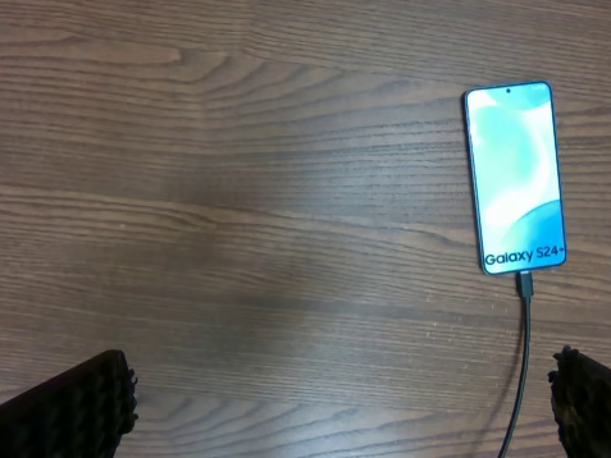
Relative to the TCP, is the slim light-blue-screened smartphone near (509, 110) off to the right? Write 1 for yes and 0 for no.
1
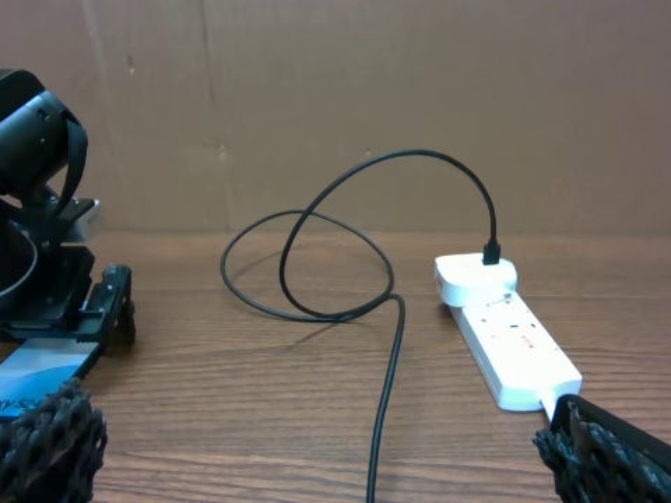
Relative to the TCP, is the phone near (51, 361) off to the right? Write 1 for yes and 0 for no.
0
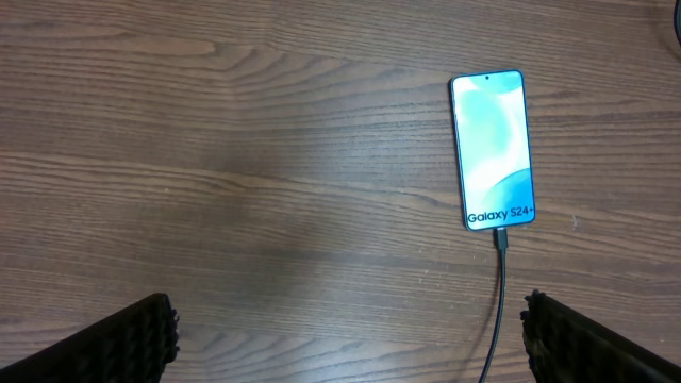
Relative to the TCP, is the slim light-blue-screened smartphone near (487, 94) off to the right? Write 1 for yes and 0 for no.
1
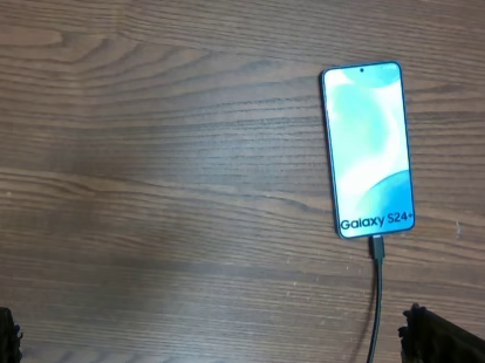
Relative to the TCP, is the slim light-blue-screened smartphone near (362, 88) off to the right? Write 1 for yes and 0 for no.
1
